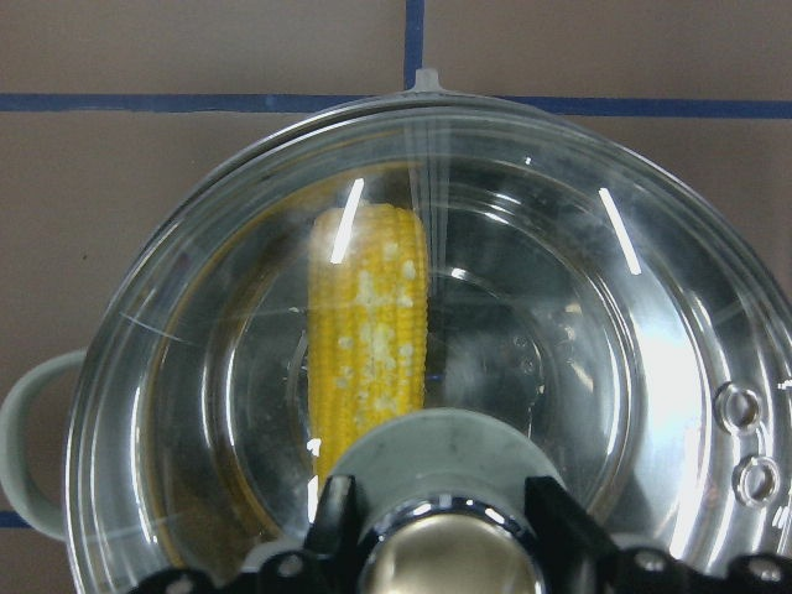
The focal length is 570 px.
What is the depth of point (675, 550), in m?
0.21
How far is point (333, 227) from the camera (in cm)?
21.6
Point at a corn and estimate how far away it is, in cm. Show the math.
Location: (366, 291)
Opposite edges: (308, 341), (425, 341)
Size in the image = 425 - 308 = 117 px
Actual size ~ 4.8 cm
Distance = focal length * actual size / size in the image = 570 * 4.8 / 117 = 23.4 cm
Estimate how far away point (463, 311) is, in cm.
26.3
